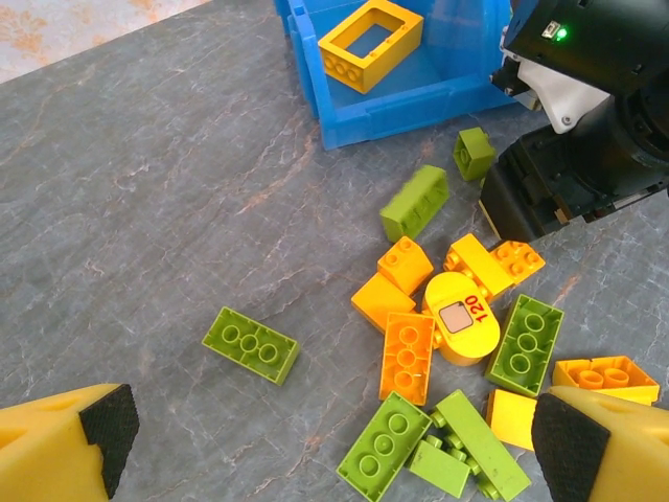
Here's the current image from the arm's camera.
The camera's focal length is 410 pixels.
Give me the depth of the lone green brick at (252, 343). The lone green brick at (252, 343) sits about 0.303m away.
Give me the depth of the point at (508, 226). The point at (508, 226) sits about 0.300m away.
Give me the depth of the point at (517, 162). The point at (517, 162) sits about 0.271m away.
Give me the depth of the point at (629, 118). The point at (629, 118) sits about 0.208m away.
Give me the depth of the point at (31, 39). The point at (31, 39) sits about 0.474m away.
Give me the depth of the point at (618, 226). The point at (618, 226) sits about 0.336m away.
